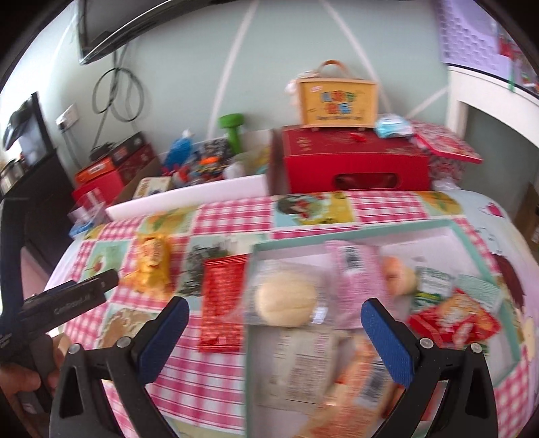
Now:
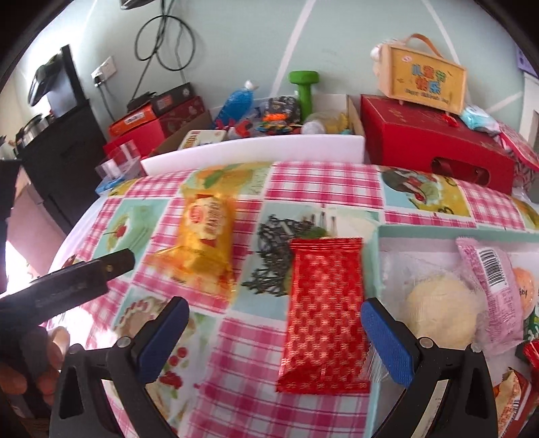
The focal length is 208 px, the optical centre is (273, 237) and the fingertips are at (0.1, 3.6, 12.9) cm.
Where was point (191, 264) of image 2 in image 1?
[146, 282]
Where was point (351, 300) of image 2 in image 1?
[238, 293]
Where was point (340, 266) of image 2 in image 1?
[233, 273]
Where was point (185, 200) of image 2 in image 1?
[141, 241]
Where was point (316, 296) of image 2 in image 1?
[217, 293]
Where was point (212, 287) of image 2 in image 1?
[161, 296]
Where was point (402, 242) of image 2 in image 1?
[277, 252]
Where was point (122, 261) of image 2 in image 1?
[110, 278]
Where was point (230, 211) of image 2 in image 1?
[168, 246]
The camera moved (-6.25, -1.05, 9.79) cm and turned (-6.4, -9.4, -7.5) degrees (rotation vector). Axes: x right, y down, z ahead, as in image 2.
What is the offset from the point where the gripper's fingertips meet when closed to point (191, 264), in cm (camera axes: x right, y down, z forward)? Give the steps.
Same point in image 1: (146, 282)
Lens distortion: too large to triangulate
Estimated depth: about 15.1 cm
Right of the camera: about -6.3 cm
Down from the camera: about 2.1 cm
Offset = (right, down, depth) - fingertips = (-6.3, 2.1, 15.1) - (0.1, 3.6, 12.9) = (-6.4, -1.5, 2.2) cm
Between the fingers? no
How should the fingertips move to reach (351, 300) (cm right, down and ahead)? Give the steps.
Same point in image 1: (238, 293)
Lens distortion: too large to triangulate
Estimated depth: about 13.4 cm
Right of the camera: about 5.5 cm
Down from the camera: about 4.4 cm
Offset = (right, down, depth) - fingertips = (5.5, 4.4, 13.4) - (0.1, 3.6, 12.9) = (5.4, 0.8, 0.5) cm
Between the fingers? no
